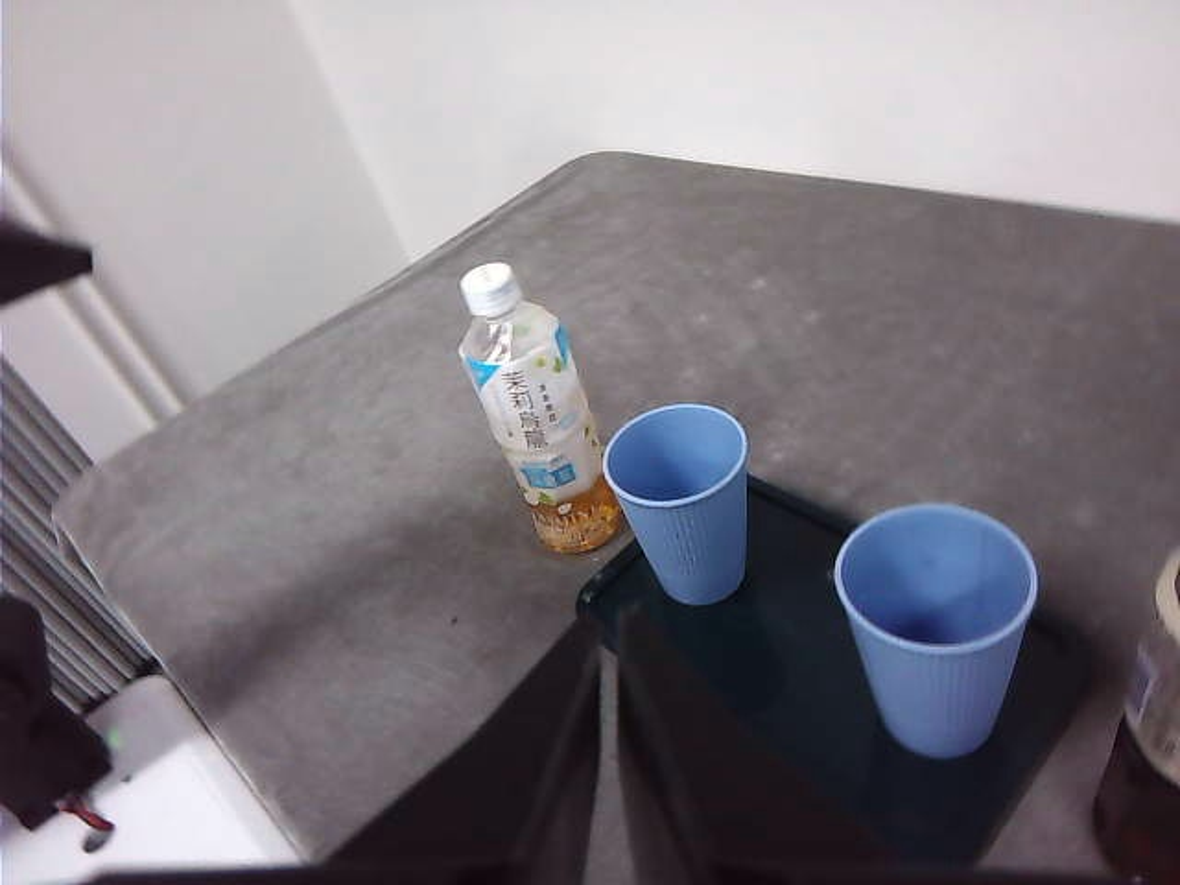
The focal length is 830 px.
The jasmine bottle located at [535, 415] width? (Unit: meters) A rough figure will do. ~0.06 meters
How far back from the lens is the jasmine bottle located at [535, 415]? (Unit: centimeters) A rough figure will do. ~50 centimeters
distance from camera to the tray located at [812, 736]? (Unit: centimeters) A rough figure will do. ~44 centimeters
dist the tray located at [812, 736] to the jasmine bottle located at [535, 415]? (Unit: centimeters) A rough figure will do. ~24 centimeters
